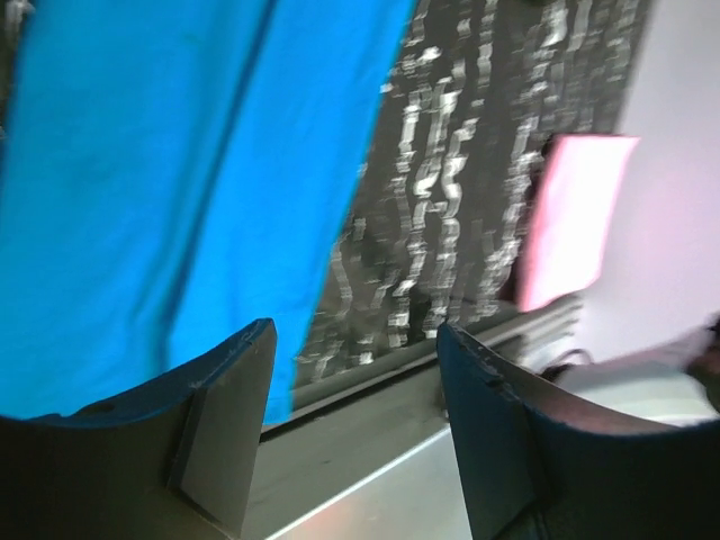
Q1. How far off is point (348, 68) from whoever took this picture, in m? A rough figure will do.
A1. 0.30 m

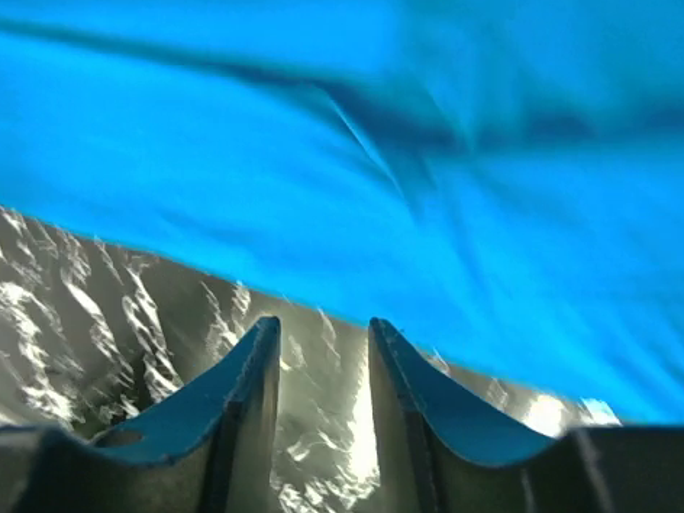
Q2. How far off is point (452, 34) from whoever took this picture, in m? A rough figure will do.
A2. 0.18 m

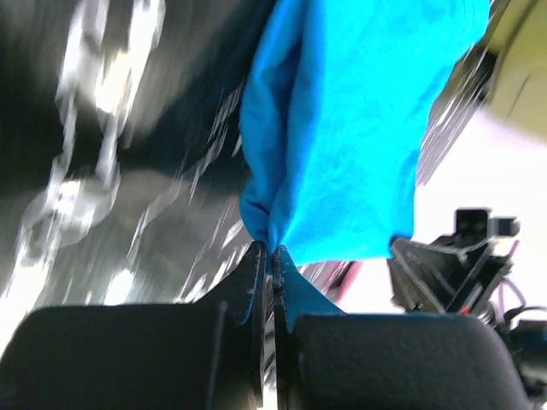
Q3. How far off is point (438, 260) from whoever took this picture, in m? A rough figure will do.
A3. 0.31 m

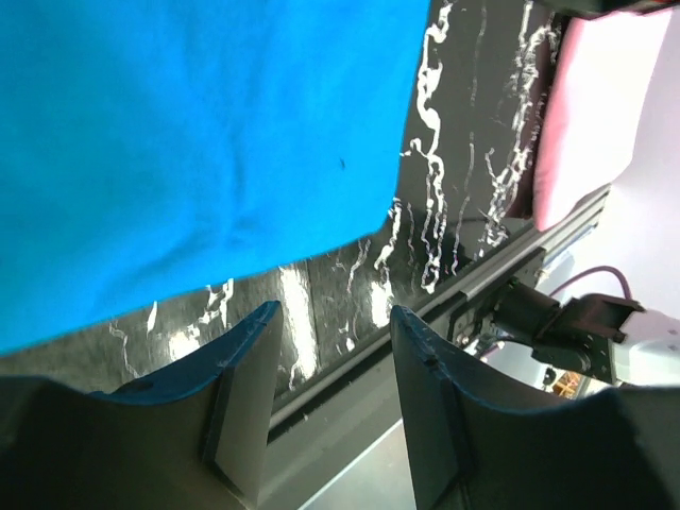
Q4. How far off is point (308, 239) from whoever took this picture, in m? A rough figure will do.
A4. 0.23 m

